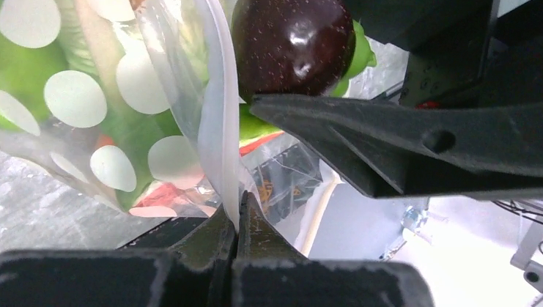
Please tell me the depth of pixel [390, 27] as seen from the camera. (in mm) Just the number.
173

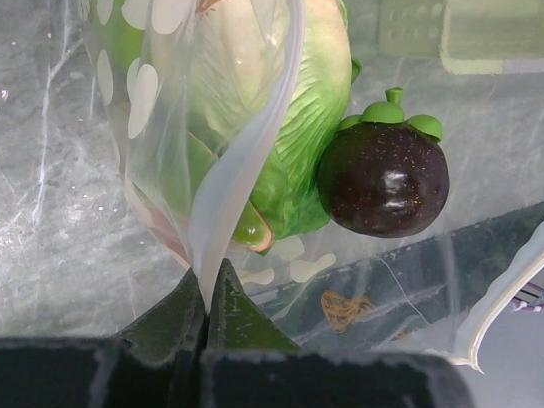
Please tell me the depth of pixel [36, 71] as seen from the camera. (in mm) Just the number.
277

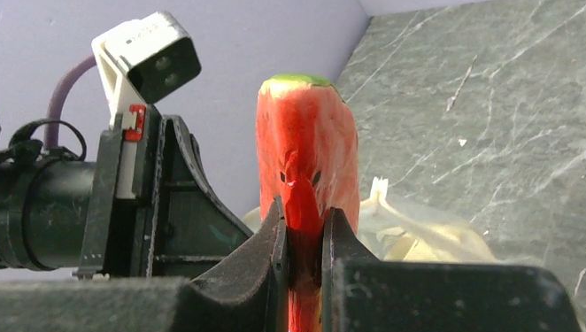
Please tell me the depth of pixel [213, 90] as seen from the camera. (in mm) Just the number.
658

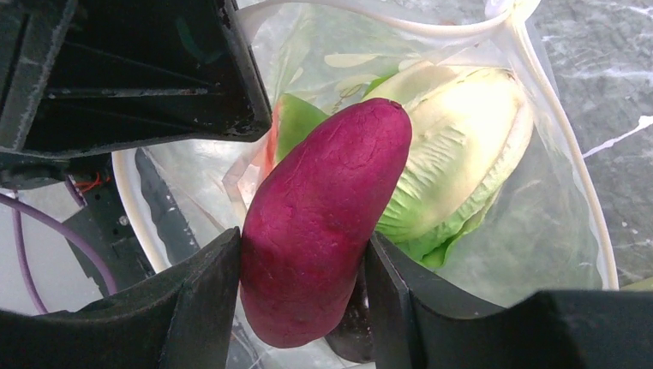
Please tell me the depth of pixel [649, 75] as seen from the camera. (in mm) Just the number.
324

